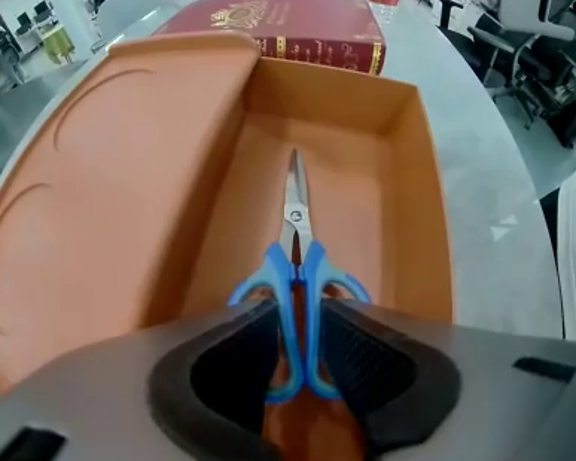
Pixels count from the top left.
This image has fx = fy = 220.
How far is the open orange container located at (121, 185) located from the spot at pixel (447, 250) (metres)? Return JSON.
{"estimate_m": 0.152}
Is the spot at pixel (154, 73) farther from the camera than the open orange container located at (121, 185), or is it the other way around? Return JSON.
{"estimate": "spot at pixel (154, 73)"}
Using depth, how far is the spot at pixel (154, 73) from the spot at pixel (264, 183) (metres)? Return JSON.
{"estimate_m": 0.112}
